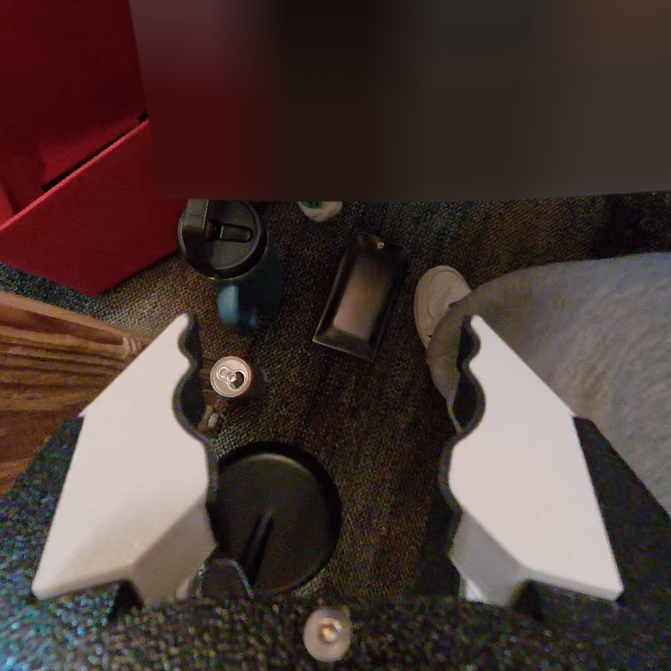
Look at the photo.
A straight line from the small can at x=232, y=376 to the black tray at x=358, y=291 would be 27.7 cm long.
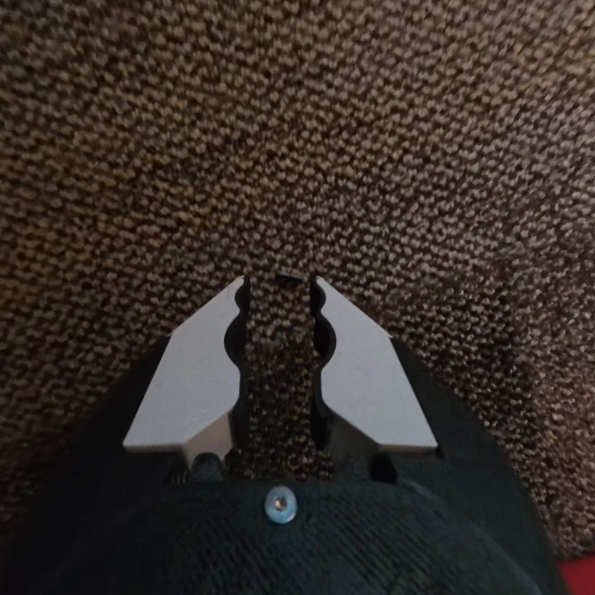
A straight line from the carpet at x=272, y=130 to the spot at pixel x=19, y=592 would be 18.5 cm long.
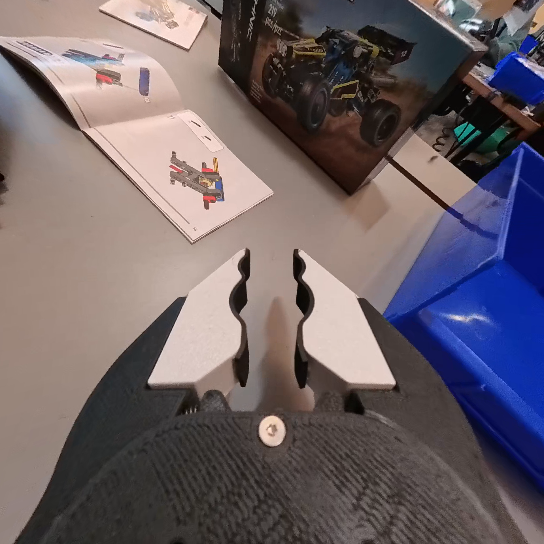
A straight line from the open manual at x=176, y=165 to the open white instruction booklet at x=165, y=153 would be 1.5 cm long.
